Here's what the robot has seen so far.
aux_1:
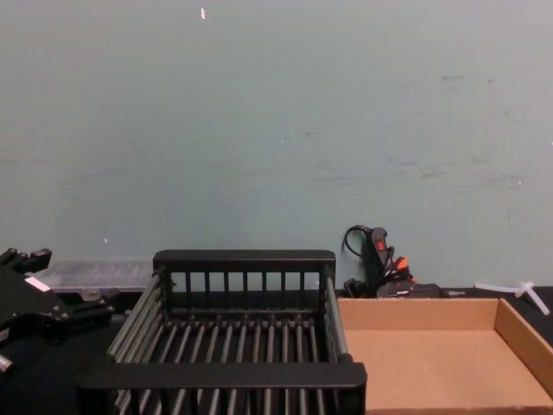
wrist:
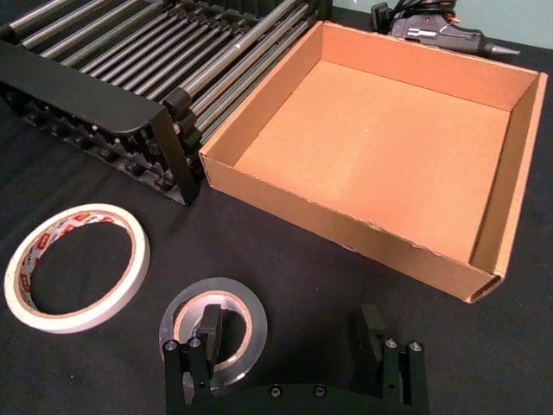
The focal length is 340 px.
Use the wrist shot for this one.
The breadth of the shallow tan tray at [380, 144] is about 202 mm.
